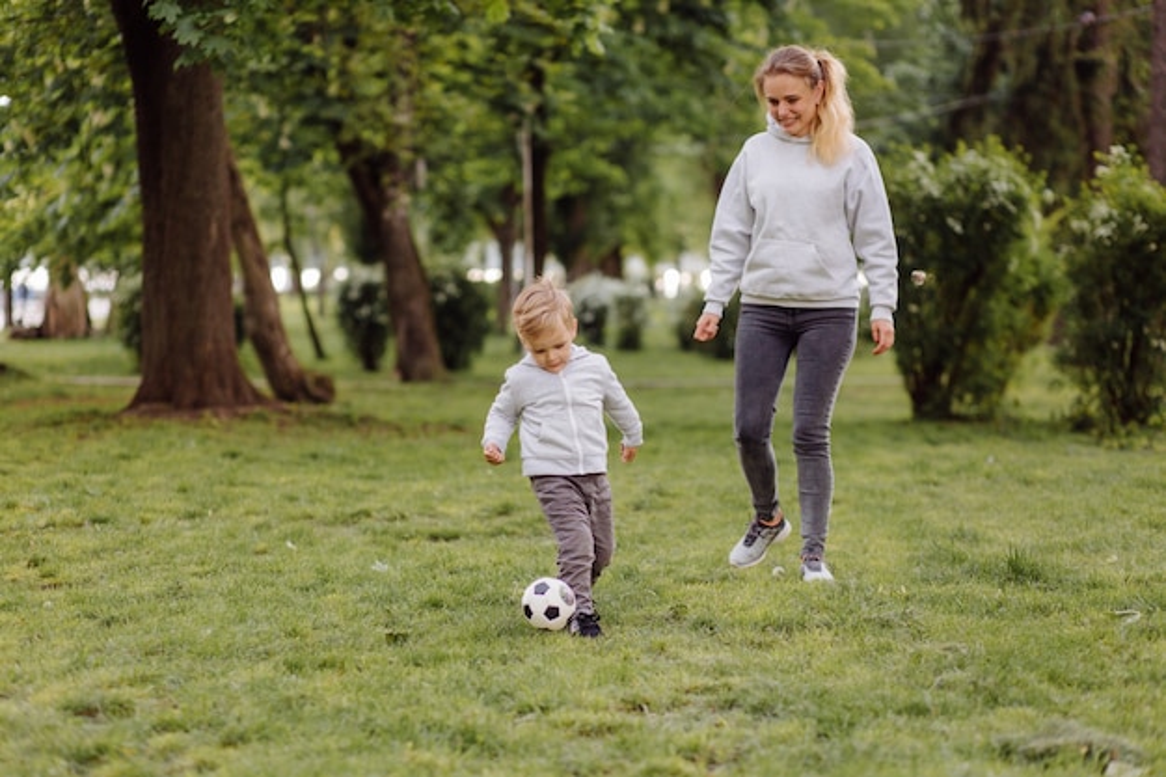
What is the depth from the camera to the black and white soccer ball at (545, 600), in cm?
510.5
